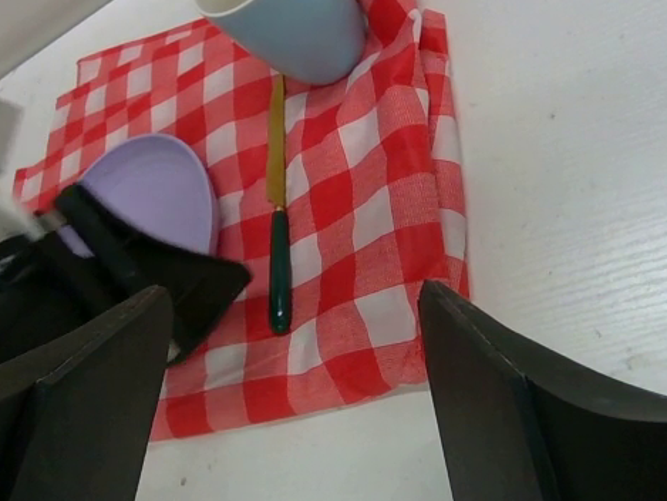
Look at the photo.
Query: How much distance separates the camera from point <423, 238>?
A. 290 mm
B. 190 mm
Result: A
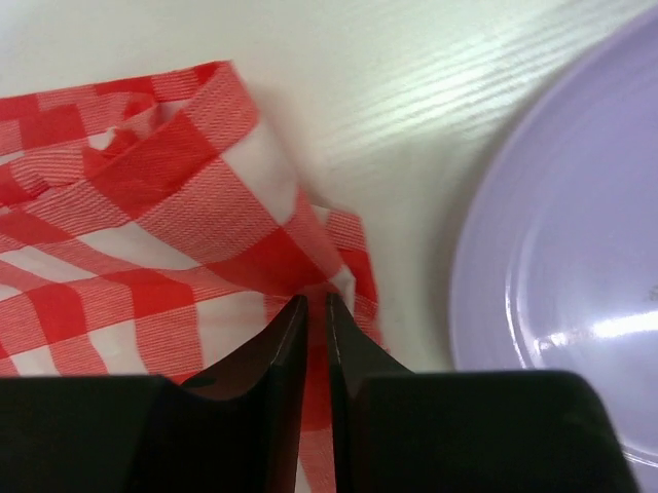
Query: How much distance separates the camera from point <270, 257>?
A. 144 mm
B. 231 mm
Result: A
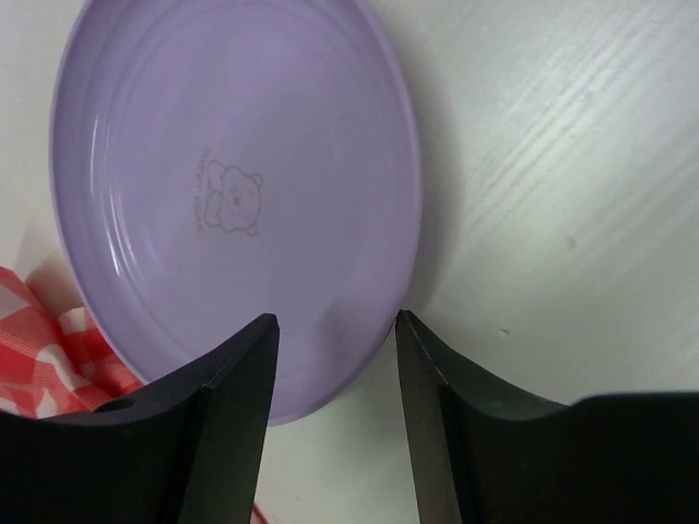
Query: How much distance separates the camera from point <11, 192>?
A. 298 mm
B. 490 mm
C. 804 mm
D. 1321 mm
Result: A
